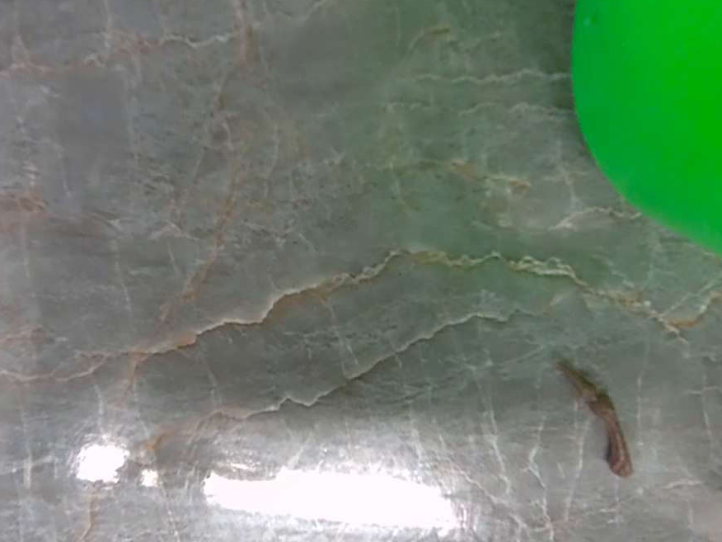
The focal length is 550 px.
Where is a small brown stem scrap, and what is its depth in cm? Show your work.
Pixel: (597, 399)
Endpoints: (578, 368), (630, 474)
Apparent size = √((630 - 578)² + (474 - 368)²) = 118 px
Physical size ≈ 2.9 cm
Depth = focal length × physical size / apparent size = 550 × 2.9 / 118 = 13.5 cm
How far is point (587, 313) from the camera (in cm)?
12.8
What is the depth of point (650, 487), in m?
0.137
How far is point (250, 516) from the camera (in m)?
0.131
